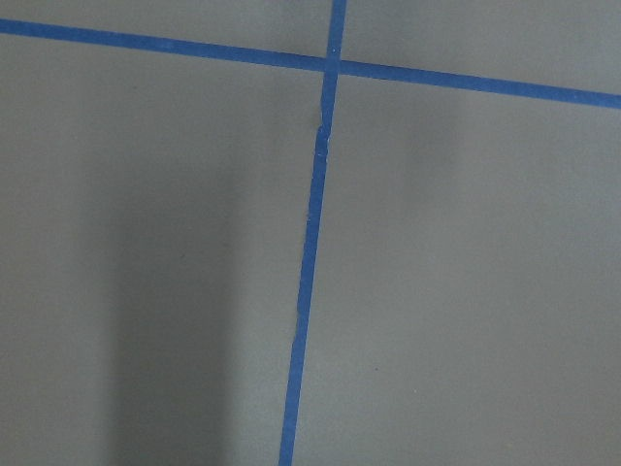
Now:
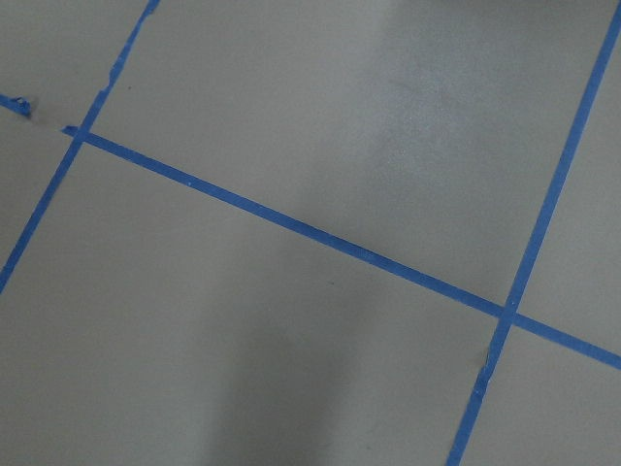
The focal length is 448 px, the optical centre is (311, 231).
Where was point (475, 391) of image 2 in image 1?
[317, 154]
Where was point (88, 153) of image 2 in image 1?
out of view
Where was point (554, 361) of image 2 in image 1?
[389, 99]
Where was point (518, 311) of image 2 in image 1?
[341, 57]
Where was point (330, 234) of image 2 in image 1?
[116, 32]
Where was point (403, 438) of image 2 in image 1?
[257, 223]
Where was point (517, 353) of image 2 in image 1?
[350, 103]
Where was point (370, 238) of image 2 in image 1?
[162, 23]
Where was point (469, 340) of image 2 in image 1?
[298, 104]
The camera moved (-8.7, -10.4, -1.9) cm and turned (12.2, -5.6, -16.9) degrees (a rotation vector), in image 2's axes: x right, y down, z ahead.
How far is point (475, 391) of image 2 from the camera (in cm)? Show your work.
Same point in image 1: (317, 154)
Lens distortion: small
Without the rotation = (317, 154) rotated by (-12.2, 5.6, 16.9) degrees = (368, 260)
Shift in y = 260 - 391 = -131 px
Pixels from centre = 260 - 231 = 29 px
Depth = (focal length · move down - pixels from centre · move ahead) / shift = (448 · (-10.4) - 29 · (-1.9)) / (-131) = (-4659.2 - (-55.1)) / (-131) = -4604.1 / (-131) = 35.1 cm
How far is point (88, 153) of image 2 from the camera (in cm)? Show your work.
Same point in image 1: out of view, so can't triangulate
Estimated depth ≈ 40.3 cm
